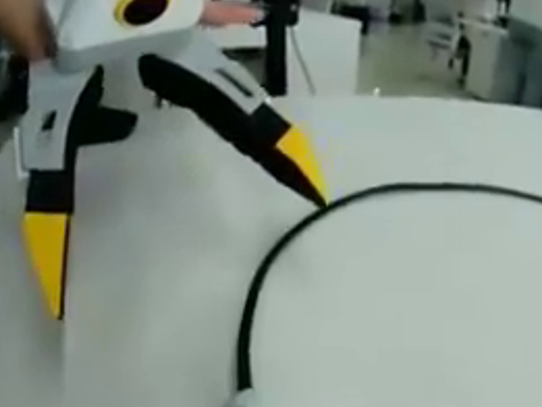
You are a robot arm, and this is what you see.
Input: closest to cam between point (5, 351) and point (453, 262)? Return JSON.
Output: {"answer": "point (5, 351)"}
Input: At what distance from the camera does point (208, 401) appear (m)? Return JSON.
Output: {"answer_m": 0.178}
Input: what depth is point (121, 395) at
Use m. Return JSON.
Output: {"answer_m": 0.177}
Input: Please tell me the depth of point (144, 383) as seen from the camera. Use m. Return JSON.
Output: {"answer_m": 0.185}
Input: Tell me the distance from the viewpoint to point (235, 256). Use m. Return JSON.
Output: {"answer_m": 0.276}
Input: Quick check: how far is point (208, 401) from point (235, 256) (m)? Return JSON.
Output: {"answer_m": 0.112}
Input: What's the z-distance of point (385, 283) from the camera (m)? Return JSON.
Output: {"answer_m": 0.256}
